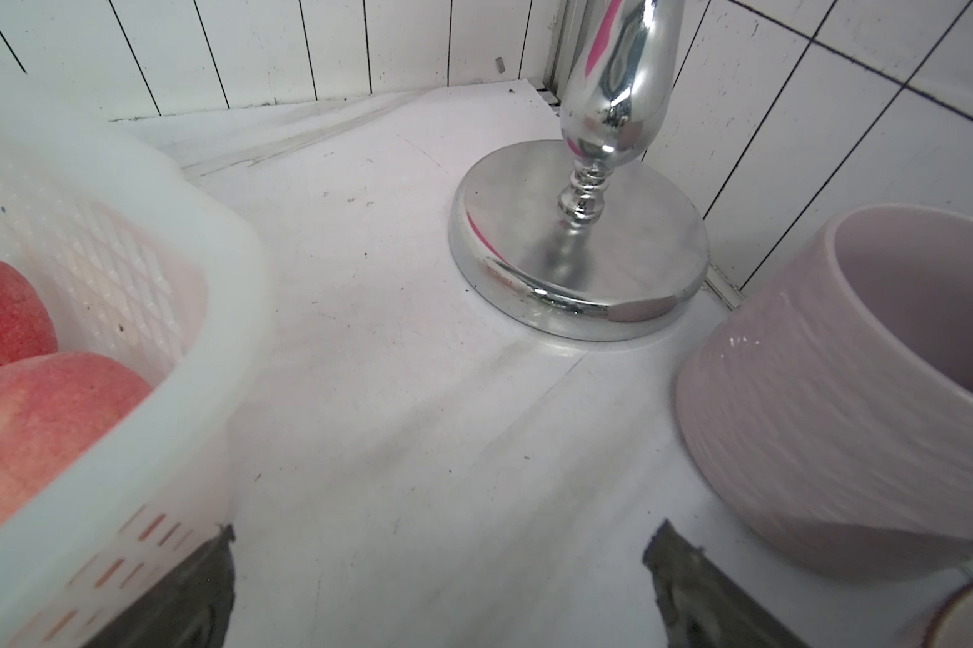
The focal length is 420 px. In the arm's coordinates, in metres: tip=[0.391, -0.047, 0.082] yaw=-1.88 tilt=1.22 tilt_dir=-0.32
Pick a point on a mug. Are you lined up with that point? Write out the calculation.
Mug: at (870, 400)
Where the gripper would land if lowered vertically: (432, 619)
Gap right in the picture ≈ 0.116 m
Gap up in the picture ≈ 0.036 m
Picture right, in the arm's axes = (cos(yaw), sin(yaw)) = (cos(-1.88), sin(-1.88)) = (-0.304, -0.953)
Picture up, in the arm's axes = (-sin(yaw), cos(yaw)) = (0.953, -0.304)
Move = gap right · picture right + gap up · picture up = 0.116 · (-0.304, -0.953) + 0.036 · (0.953, -0.304) = (-0.001, -0.121) m
Goal = tip + move = (0.391, -0.047) + (-0.001, -0.121) = (0.390, -0.168) m
Distance to move = √((-0.001)² + (-0.121)²) = 0.121 m
Lined up (within 0.02 m)? 0.121 ≥ 0.02, so no
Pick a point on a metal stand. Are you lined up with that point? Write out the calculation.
Metal stand: at (578, 265)
Where the gripper would land if lowered vertically: (432, 619)
Gap right in the picture ≈ 0.074 m
Gap up in the picture ≈ 0.145 m
Picture right, in the arm's axes = (cos(yaw), sin(yaw)) = (cos(-1.88), sin(-1.88)) = (-0.304, -0.953)
Picture up, in the arm's axes = (-sin(yaw), cos(yaw)) = (0.953, -0.304)
Move = gap right · picture right + gap up · picture up = 0.074 · (-0.304, -0.953) + 0.145 · (0.953, -0.304) = (0.116, -0.115) m
Goal = tip + move = (0.391, -0.047) + (0.116, -0.115) = (0.507, -0.162) m
Distance to move = √(0.116² + (-0.115)²) = 0.163 m
Lined up (within 0.02 m)? 0.163 ≥ 0.02, so no
